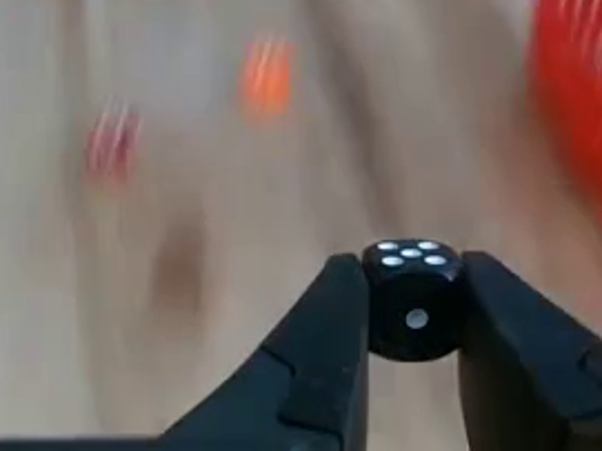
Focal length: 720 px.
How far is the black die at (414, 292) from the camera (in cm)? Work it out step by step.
True size ~ 1.7 cm
Endpoints: (411, 238), (418, 360)
Size in the image = sqrt((418 - 411)**2 + (360 - 238)**2) = 122 px
Distance = focal length * true size / size in the image = 720 * 1.7 / 122 = 10.0 cm
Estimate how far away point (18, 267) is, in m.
0.227
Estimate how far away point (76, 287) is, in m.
0.223
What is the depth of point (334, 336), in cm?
7.7
